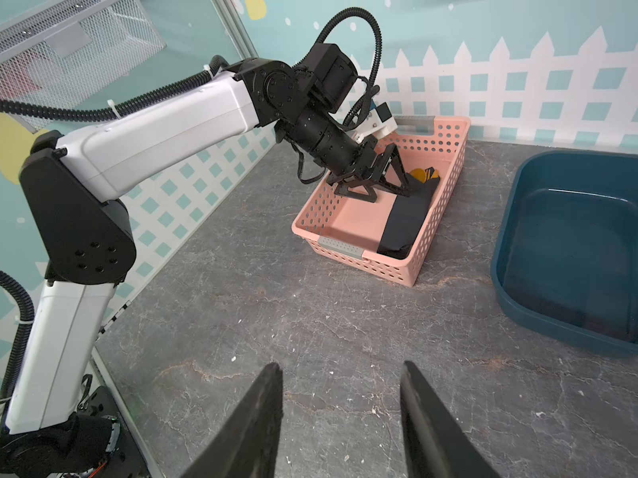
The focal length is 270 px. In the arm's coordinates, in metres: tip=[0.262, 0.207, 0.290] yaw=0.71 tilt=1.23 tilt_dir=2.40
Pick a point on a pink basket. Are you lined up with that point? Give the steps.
Pink basket: pixel (340, 224)
Spot straight below the gripper: (419, 453)
Error right in the image ≈ -0.083 m
Error up in the image ≈ 0.332 m
Image right, in the arm's axes = (cos(yaw), sin(yaw)) = (cos(0.71), sin(0.71)) = (0.758, 0.652)
Image up, in the arm's axes = (-sin(yaw), cos(yaw)) = (-0.652, 0.758)
Move = error right × image right + error up × image up = -0.083 × (0.758, 0.652) + 0.332 × (-0.652, 0.758) = (-0.279, 0.198) m
New position = tip + move = (0.262, 0.207) + (-0.279, 0.198) = (-0.017, 0.405) m
Distance to move = √((-0.279)² + 0.198²) = 0.342 m
Lined up (within 0.02 m)? 0.342 ≥ 0.02, so no
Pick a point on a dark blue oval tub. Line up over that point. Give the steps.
Dark blue oval tub: pixel (595, 261)
Spot straight below the gripper: (419, 453)
Error right in the image ≈ 0.258 m
Error up in the image ≈ 0.171 m
Image right, in the arm's axes = (cos(yaw), sin(yaw)) = (cos(0.71), sin(0.71)) = (0.758, 0.652)
Image up, in the arm's axes = (-sin(yaw), cos(yaw)) = (-0.652, 0.758)
Move = error right × image right + error up × image up = 0.258 × (0.758, 0.652) + 0.171 × (-0.652, 0.758) = (0.084, 0.298) m
New position = tip + move = (0.262, 0.207) + (0.084, 0.298) = (0.346, 0.505) m
Distance to move = √(0.084² + 0.298²) = 0.310 m
Lined up to begin with (within 0.02 m)? 0.310 ≥ 0.02, so no
